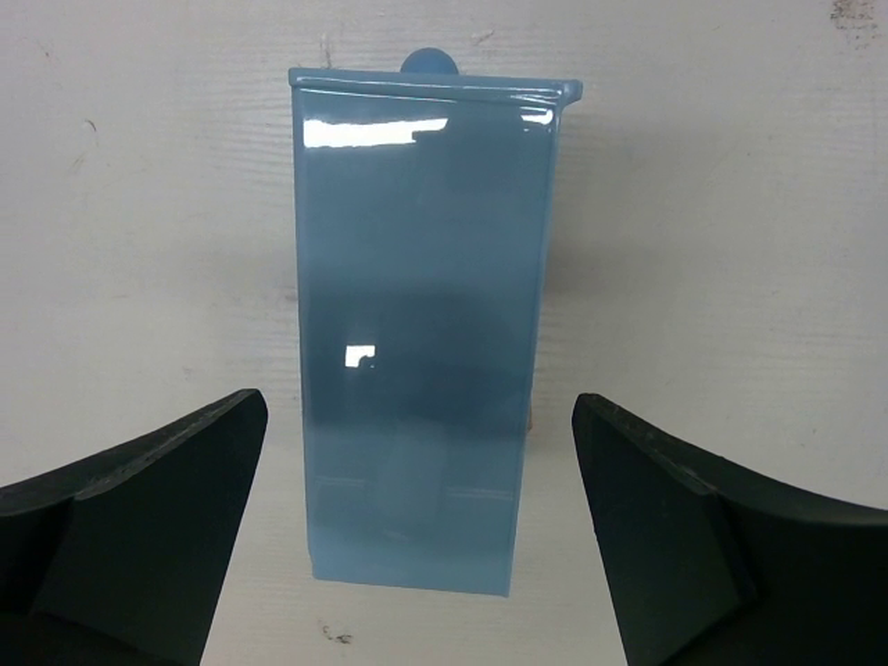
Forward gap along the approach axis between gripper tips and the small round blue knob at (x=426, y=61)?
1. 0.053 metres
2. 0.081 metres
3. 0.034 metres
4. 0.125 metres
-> 4.
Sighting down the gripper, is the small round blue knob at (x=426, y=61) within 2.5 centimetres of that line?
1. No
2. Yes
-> 1.
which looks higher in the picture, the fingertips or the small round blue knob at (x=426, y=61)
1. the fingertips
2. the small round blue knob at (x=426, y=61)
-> 2.
